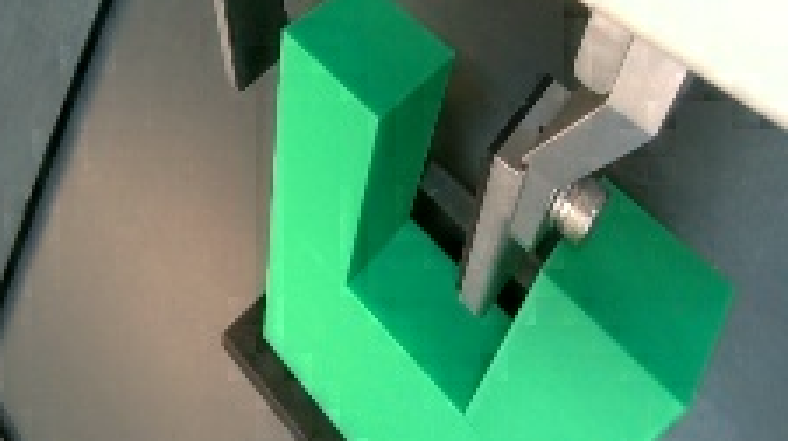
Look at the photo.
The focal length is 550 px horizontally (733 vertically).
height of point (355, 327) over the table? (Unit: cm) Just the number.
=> 6.0
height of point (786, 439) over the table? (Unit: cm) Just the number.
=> 0.0
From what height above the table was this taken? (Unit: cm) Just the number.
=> 20.3
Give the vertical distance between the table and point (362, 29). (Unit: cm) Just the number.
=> 8.1
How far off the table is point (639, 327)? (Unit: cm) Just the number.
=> 8.9
